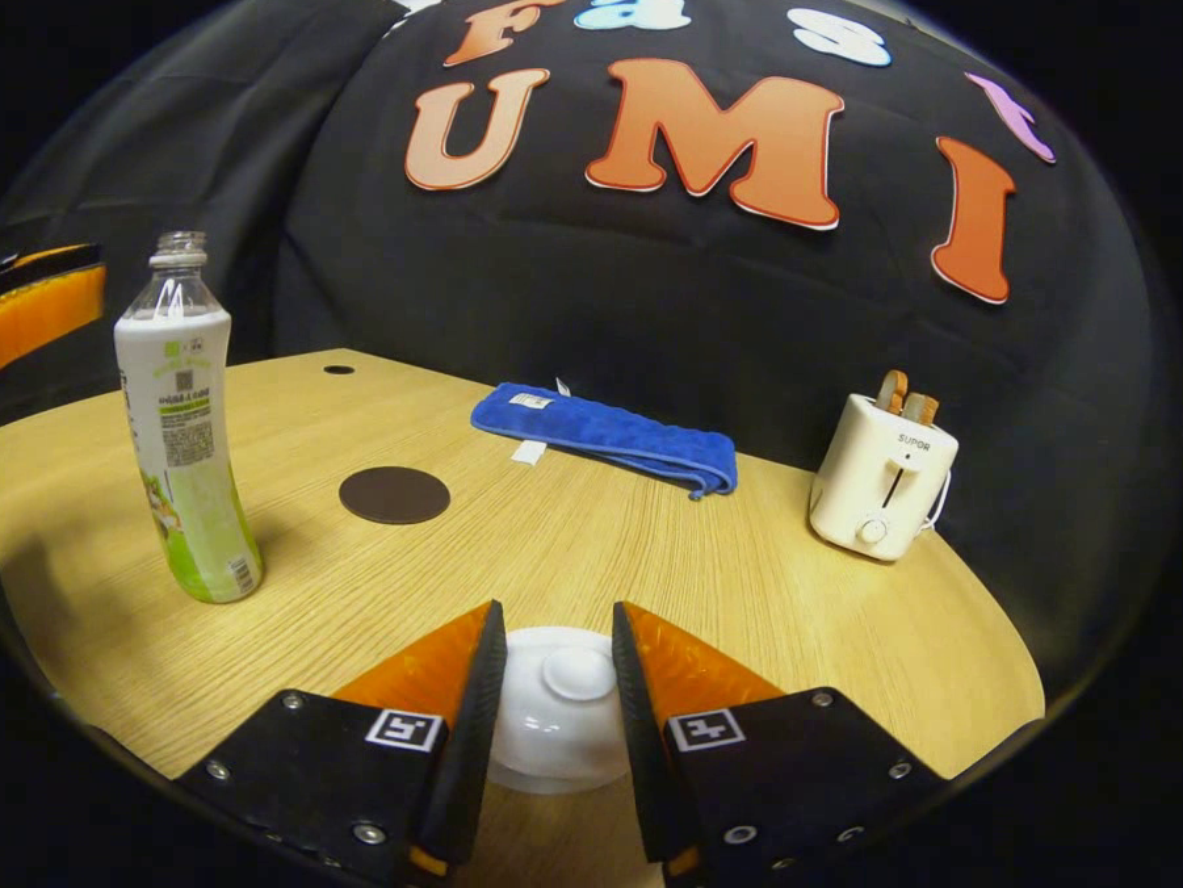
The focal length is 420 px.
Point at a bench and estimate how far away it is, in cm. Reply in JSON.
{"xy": [552, 547], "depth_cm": 28.9}
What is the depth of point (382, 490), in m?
0.316
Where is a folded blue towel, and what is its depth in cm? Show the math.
Location: (611, 435)
Edges: (475, 407), (736, 473)
Size in the image = sqrt((736 - 475)**2 + (473 - 407)**2) = 269 px
Physical size ~ 32.1 cm
Distance from the camera = focal length * physical size / size in the image = 420 * 32.1 / 269 = 50.1 cm
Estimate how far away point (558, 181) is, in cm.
49.9
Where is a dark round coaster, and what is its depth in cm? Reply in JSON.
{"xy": [394, 495], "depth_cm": 31.3}
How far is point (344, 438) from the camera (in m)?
0.398
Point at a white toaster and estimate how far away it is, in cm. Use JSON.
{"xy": [882, 474], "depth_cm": 28.3}
